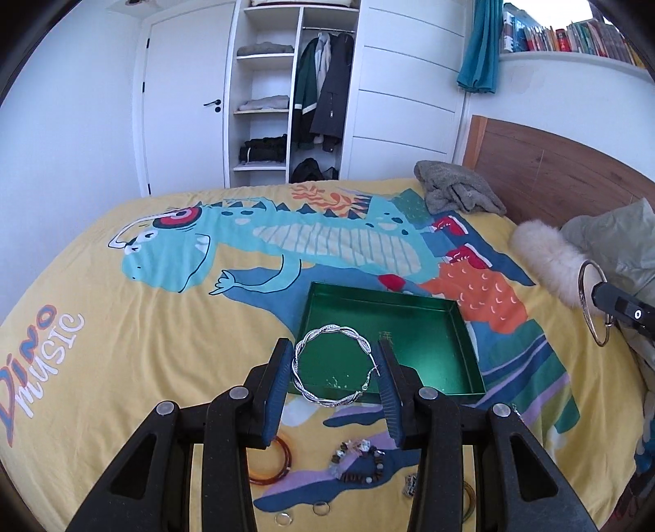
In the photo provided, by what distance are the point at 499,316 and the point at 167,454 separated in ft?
1.834

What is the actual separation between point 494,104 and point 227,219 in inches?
57.35

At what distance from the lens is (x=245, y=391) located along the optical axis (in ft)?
0.257

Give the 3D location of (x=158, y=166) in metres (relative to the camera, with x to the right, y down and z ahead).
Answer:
(-1.613, -1.033, 1.740)

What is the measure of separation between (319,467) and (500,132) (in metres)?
1.419

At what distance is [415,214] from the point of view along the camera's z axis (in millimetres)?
865

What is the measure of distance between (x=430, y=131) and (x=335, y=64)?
2.367ft

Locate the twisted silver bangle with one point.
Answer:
[327, 331]

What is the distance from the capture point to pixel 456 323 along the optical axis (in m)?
0.456

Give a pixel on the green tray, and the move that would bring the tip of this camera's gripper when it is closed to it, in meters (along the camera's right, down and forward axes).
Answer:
[459,327], offset (0.245, 0.060, 0.311)

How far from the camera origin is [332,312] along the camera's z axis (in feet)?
1.532

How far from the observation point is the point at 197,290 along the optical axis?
1.542ft

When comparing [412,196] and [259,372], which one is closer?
[259,372]

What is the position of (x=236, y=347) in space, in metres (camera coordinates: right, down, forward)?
(-0.157, 0.111, 0.377)

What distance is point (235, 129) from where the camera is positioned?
1315mm

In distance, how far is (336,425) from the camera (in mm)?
294

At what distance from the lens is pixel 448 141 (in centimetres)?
133.7

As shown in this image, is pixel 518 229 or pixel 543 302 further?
pixel 518 229
